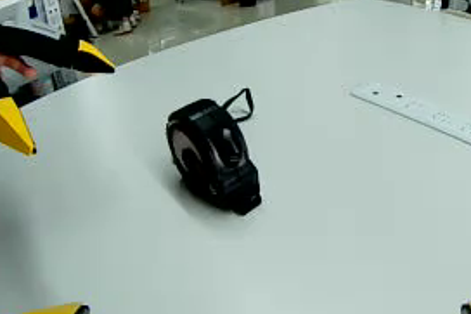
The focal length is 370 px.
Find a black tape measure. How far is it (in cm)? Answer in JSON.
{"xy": [208, 146], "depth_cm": 30.0}
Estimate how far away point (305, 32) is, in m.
0.79
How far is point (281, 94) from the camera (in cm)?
52.3
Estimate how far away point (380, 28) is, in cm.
79.1
